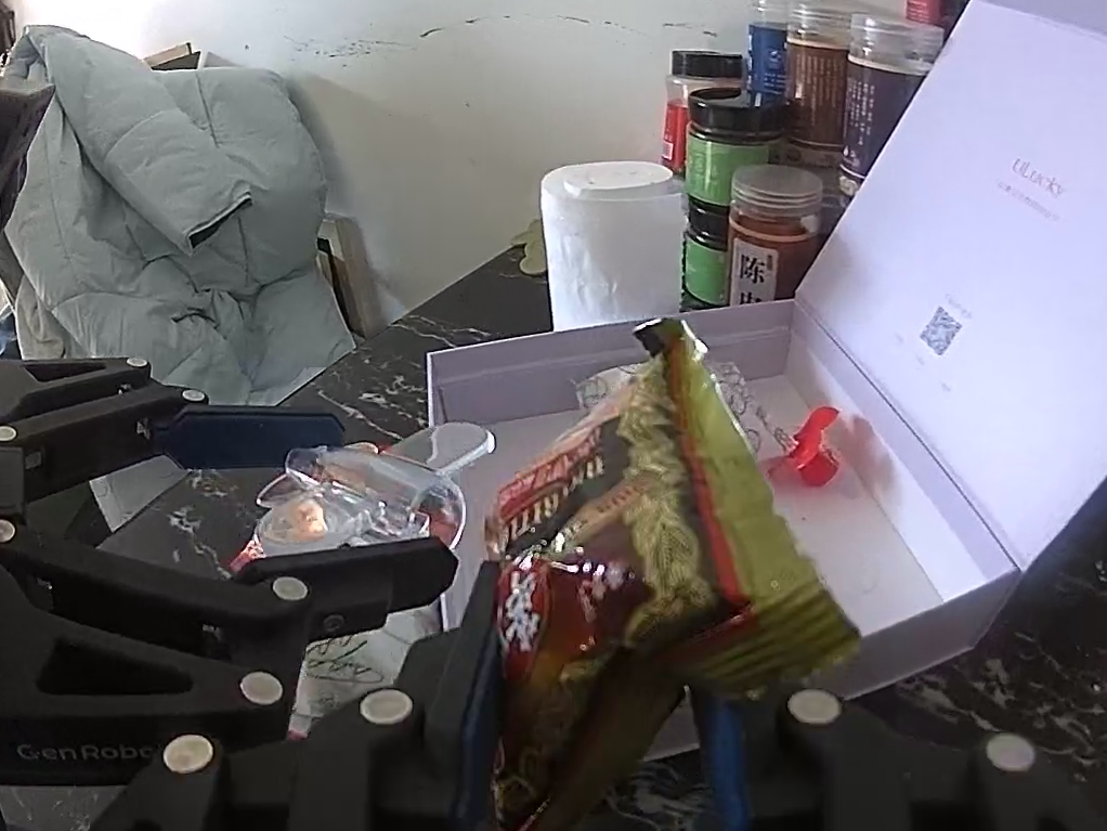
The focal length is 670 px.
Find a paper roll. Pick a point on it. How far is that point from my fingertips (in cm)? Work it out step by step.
Where the fingertips would meet: pixel (600, 590), depth ≈ 12.9 cm
Paper roll: pixel (610, 216), depth ≈ 35.2 cm
Ahead = object depth - fingertip depth = 35.2 - 12.9 = 22.3 cm
Right of the fingertips ≈ 0.8 cm
Down from the fingertips ≈ -14.0 cm
Straight-line distance = sqrt(ahead^2 + right^2 + down^2) = sqrt(22.3^2 + 0.8^2 + (-14.0)^2) = 26.3 cm
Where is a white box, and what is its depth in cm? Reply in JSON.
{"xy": [1079, 186], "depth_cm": 22.4}
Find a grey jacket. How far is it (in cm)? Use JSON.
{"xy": [170, 206], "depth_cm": 66.8}
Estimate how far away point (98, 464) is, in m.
0.139
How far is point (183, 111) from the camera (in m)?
0.722
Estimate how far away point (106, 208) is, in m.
0.651
